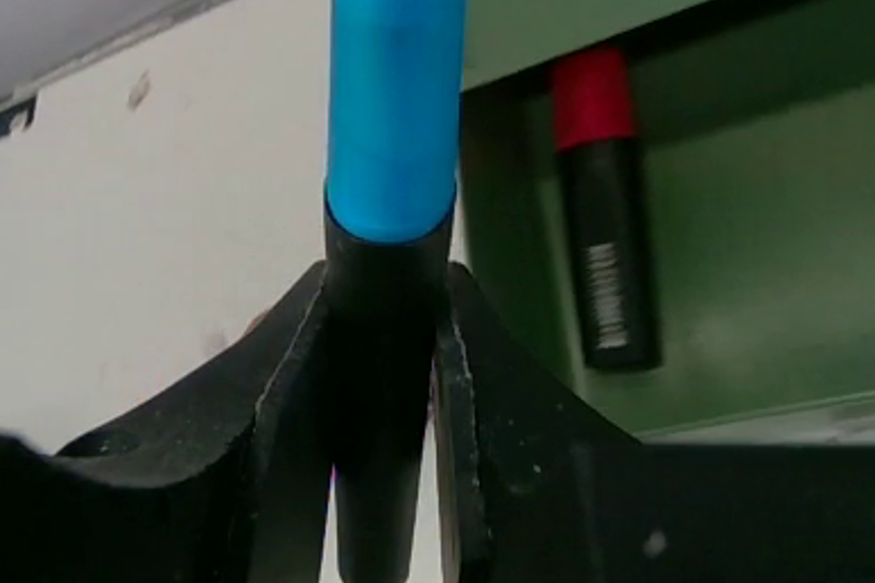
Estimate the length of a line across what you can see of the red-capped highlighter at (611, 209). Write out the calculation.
Actual span: about 2.5 cm
Opposite edges: (566, 215), (644, 205)
Span in pixels = sqrt((644 - 566)^2 + (215 - 205)^2) = 79 px
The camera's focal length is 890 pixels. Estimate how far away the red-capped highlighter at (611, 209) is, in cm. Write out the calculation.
Distance = focal length * actual span / span in pixels = 890 * 2.5 / 79 = 28.2 cm
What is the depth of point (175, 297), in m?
0.639
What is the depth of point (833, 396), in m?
0.244
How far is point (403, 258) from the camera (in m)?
0.109
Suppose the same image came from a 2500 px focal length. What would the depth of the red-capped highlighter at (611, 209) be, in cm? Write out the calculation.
Distance = focal length * actual span / span in pixels = 2500 * 2.5 / 79 = 79.1 cm
